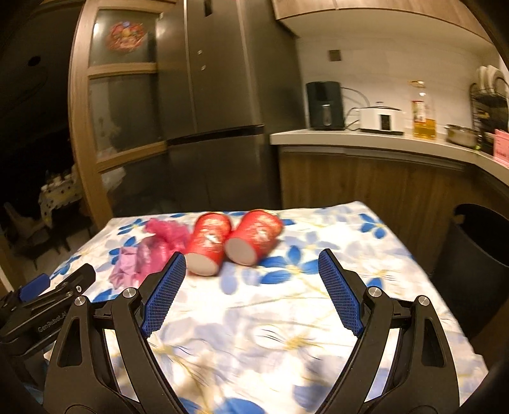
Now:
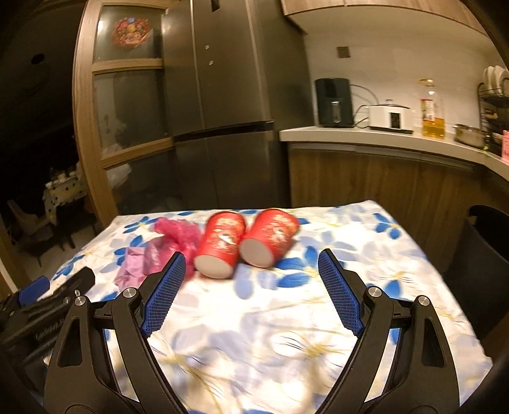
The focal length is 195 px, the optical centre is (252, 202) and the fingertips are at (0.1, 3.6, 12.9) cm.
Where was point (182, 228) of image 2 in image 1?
[171, 229]
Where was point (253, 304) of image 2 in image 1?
[237, 299]
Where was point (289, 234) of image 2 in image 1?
[273, 233]
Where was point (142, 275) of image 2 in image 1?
[135, 273]
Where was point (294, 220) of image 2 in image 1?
[277, 221]
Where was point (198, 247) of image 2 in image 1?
[187, 246]
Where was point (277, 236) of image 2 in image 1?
[260, 235]
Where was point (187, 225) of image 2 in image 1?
[177, 226]
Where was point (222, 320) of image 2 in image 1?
[208, 314]
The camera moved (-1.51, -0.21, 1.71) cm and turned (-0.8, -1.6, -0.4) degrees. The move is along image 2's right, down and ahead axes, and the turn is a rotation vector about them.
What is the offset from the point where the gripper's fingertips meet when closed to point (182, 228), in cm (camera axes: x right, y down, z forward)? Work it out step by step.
Same point in image 1: (171, 229)
Lens distortion: small
Corrected for the turn = (171, 229) rotated by (0.8, 1.6, 0.4) degrees = (177, 225)
Parallax in x = 177 - 182 = -5 px, too small to triangulate
Estimated depth ≈ 24.6 cm
Right of the camera ≈ -9.3 cm
Down from the camera ≈ 3.5 cm
Offset = (right, down, depth) - fingertips = (-9.3, 3.5, 24.6) - (0.1, 3.6, 12.9) = (-9.4, -0.1, 11.7) cm
Between the fingers? no
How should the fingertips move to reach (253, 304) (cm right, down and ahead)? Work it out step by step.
Same point in image 1: (237, 299)
Lens distortion: too large to triangulate
Estimated depth ≈ 20.6 cm
Right of the camera ≈ 0.2 cm
Down from the camera ≈ 12.0 cm
Offset = (right, down, depth) - fingertips = (0.2, 12.0, 20.6) - (0.1, 3.6, 12.9) = (0.1, 8.4, 7.7) cm
Between the fingers? no
